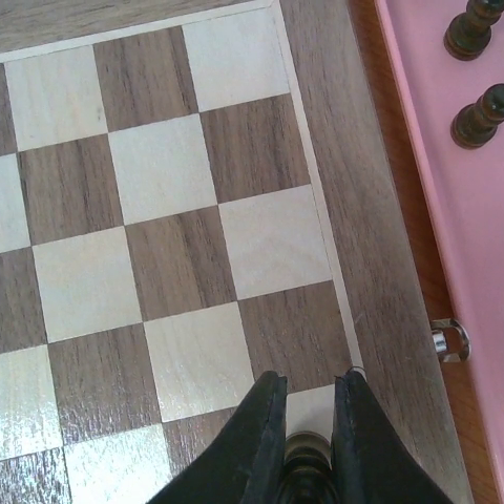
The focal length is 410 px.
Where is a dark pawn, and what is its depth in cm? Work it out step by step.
Location: (477, 121)
Opposite edges: (473, 104), (497, 128)
Span in the image = √((497 − 473)² + (128 − 104)²) = 34 px
Physical span ≈ 1.1 cm
Depth = focal length × physical span ÷ span in the image = 410 × 1.1 ÷ 34 = 13.3 cm
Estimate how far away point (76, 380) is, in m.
0.12
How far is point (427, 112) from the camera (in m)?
0.15
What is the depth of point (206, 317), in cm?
12.5
